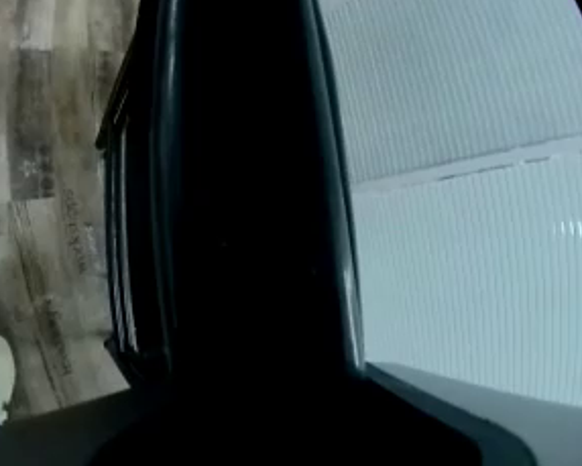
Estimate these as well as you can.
Work out how far the spot at pixel (554, 216) is from the camera's viewpoint. Report lengths in cm. Reply in plain English.
Somewhere near 63 cm.
What is the depth value of the spot at pixel (454, 251) (cm)? Reply in plain English.
Maybe 84 cm.
Camera distance of the spot at pixel (544, 37) (cm)? Reply in plain English.
The depth is 55 cm.
Is it the case that the spot at pixel (373, 82) lies farther from the camera than the spot at pixel (64, 194)? (Y/N)
Y.
Estimate the true distance between the spot at pixel (454, 251) and the spot at pixel (64, 194). Report lengths in cm. Reply in plain English.
~103 cm
how far is the spot at pixel (373, 82) from the spot at pixel (428, 23) in real life
Report lengths in cm. Reply in plain English.
Roughly 25 cm in a straight line.
what is distance of the spot at pixel (385, 110) to the camera
Report lengths in cm. Reply in plain English.
90 cm, roughly.
Depth reading at the spot at pixel (428, 23) (cm)? Reply in plain English.
Maybe 75 cm.
